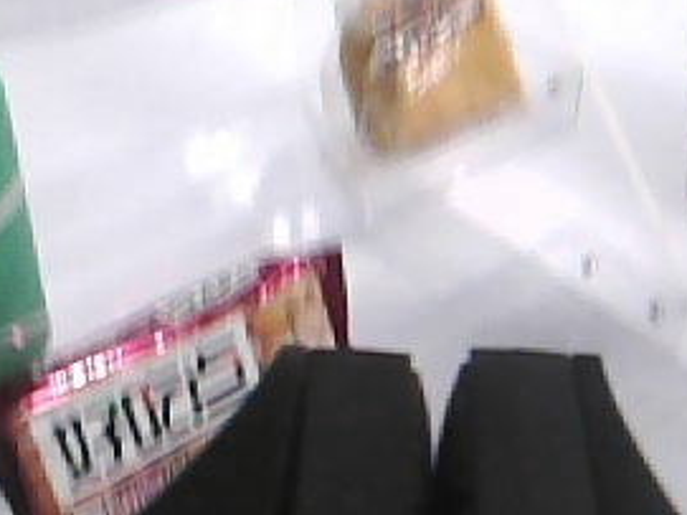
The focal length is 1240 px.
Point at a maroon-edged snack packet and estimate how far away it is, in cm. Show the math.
Location: (79, 442)
Edge pixels: (3, 492), (346, 311)
Size in the image = √((346 - 3)² + (492 - 311)²) = 388 px
Actual size ≈ 13.4 cm
Distance = focal length × actual size / size in the image = 1240 × 13.4 / 388 = 42.8 cm
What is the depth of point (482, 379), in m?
0.105
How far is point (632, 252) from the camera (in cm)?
67.2
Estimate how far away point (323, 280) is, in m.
0.464
